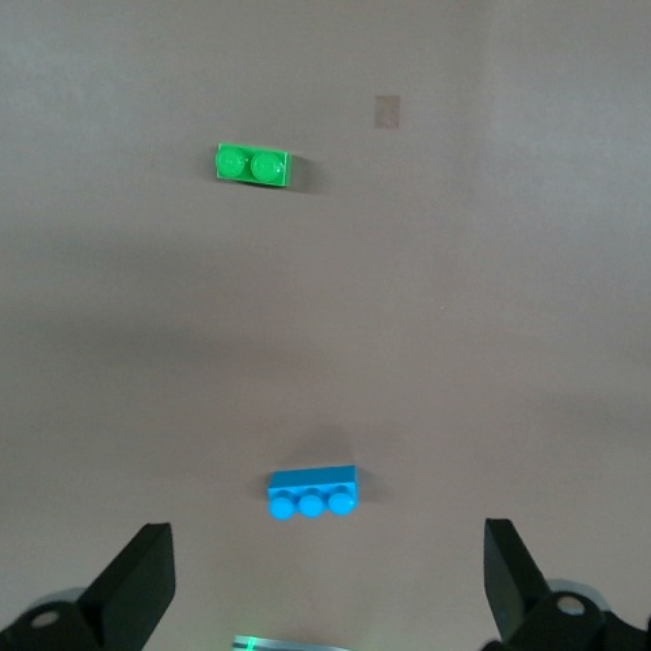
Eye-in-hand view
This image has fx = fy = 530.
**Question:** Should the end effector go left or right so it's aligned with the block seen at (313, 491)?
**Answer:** left

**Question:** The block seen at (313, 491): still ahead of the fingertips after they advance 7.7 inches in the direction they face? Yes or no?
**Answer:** yes

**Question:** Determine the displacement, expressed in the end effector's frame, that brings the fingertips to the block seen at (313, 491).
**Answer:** 1.8 inches to the left, 5.6 inches down, 15.2 inches forward

